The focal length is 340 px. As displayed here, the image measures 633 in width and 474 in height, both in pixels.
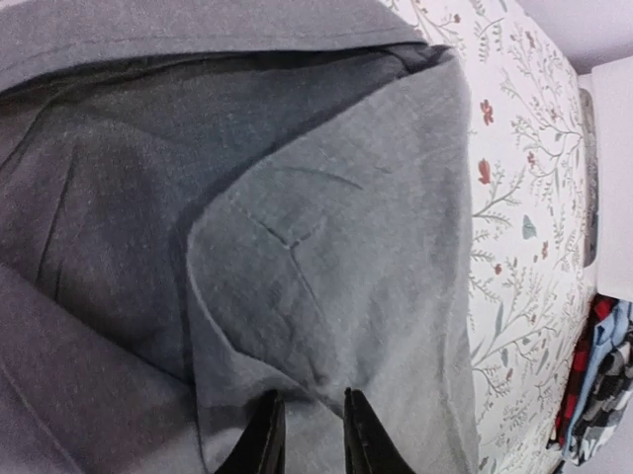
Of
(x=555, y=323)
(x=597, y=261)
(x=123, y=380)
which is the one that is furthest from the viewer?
(x=597, y=261)

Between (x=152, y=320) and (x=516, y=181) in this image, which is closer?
(x=152, y=320)

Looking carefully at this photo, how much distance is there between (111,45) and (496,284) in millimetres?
232

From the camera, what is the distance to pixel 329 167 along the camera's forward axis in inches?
4.42

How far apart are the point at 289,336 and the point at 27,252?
86 millimetres

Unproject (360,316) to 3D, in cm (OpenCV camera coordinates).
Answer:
(1.7, 3.1, 12.1)

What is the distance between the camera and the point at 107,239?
0.085m

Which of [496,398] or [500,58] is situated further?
[496,398]

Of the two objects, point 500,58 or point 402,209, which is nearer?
point 402,209

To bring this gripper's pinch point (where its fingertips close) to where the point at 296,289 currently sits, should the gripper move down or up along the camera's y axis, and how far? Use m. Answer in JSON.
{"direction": "up", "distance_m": 0.033}

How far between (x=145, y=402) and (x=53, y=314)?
0.039m

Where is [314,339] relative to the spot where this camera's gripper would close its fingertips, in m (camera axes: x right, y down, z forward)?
(0.000, -0.016, 0.017)

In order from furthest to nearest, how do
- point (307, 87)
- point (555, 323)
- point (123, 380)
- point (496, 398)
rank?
point (555, 323), point (496, 398), point (307, 87), point (123, 380)

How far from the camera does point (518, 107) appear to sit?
0.688 feet

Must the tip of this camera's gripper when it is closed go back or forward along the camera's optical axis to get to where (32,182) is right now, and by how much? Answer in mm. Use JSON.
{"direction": "back", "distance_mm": 23}

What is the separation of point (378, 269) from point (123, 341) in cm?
9.2

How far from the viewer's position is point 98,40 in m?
0.069

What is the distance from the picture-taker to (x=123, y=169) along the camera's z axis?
0.086 metres

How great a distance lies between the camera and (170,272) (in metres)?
0.094

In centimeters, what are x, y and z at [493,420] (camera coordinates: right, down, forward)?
(14.9, 15.5, 22.3)

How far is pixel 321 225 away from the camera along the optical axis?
0.112 m

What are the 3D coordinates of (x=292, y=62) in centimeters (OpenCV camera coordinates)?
(-0.8, -6.1, 11.0)

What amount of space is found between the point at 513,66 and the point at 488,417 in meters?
0.276

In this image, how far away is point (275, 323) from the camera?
0.346ft

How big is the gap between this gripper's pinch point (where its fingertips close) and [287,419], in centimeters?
2.0

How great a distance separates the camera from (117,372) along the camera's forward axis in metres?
0.084

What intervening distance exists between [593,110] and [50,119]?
0.508m
